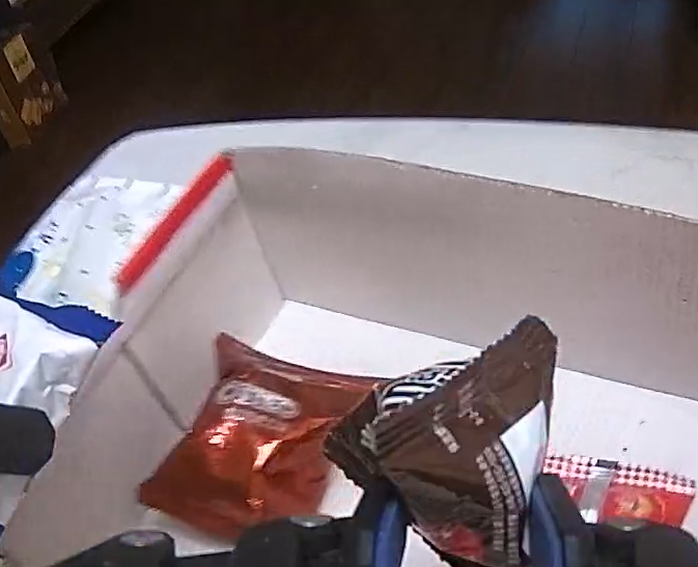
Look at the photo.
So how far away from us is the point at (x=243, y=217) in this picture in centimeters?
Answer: 39.3
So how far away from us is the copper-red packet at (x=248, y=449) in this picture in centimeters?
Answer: 32.4
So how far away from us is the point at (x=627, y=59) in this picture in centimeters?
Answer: 179.5
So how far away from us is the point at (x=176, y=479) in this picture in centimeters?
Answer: 33.2
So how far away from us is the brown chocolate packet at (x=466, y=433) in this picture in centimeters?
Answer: 12.2
